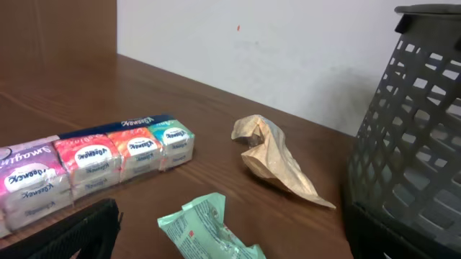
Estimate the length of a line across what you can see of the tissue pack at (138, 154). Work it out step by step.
True span ≈ 5.9 cm
Edge pixels: (131, 130), (143, 172)
Span in pixels = √((143 - 131)² + (172 - 130)²) = 44 px
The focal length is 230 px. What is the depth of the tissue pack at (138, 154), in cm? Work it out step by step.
Distance from the camera = focal length · true span / span in pixels = 230 · 5.9 / 44 = 30.8 cm
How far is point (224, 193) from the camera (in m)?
0.335
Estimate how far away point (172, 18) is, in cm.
60.7
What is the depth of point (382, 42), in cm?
48.9
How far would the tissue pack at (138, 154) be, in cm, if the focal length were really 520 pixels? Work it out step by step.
Distance from the camera = focal length · true span / span in pixels = 520 · 5.9 / 44 = 69.7 cm
